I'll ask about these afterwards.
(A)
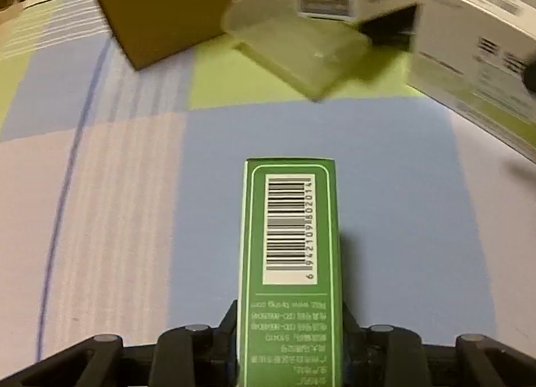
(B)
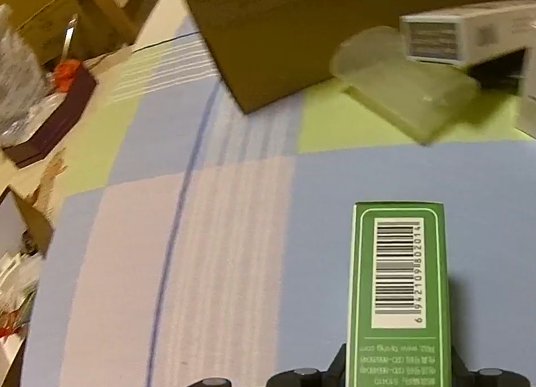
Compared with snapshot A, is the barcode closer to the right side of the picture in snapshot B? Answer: yes
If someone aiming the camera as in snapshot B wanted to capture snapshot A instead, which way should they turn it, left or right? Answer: right
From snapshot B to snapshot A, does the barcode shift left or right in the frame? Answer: left
